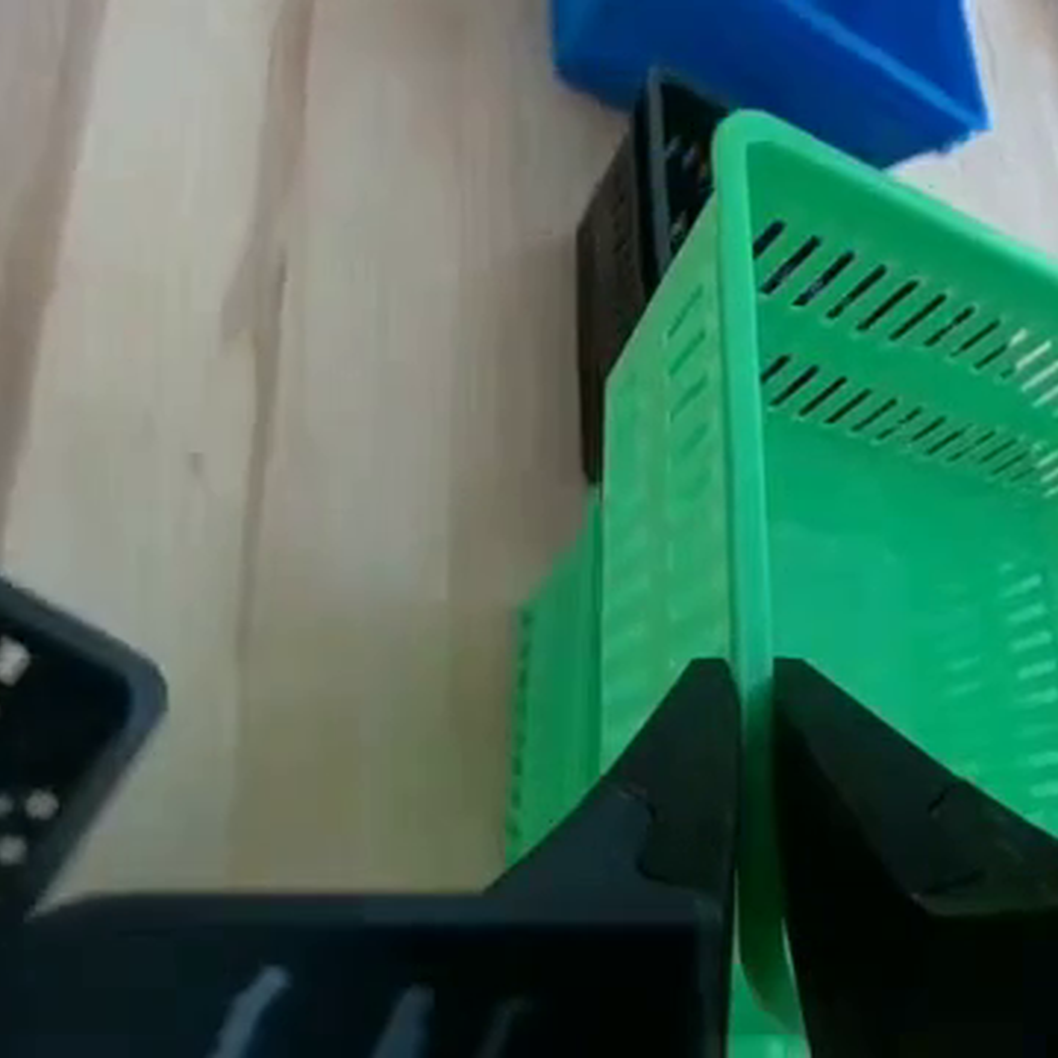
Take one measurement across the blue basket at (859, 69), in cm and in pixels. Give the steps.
Physical size: about 14.3 cm
Edge pixels: (574, 82), (980, 82)
Size in the image = 980 - 574 = 406 px
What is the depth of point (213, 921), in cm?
3.5
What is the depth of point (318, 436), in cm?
22.3
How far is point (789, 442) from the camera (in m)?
0.187
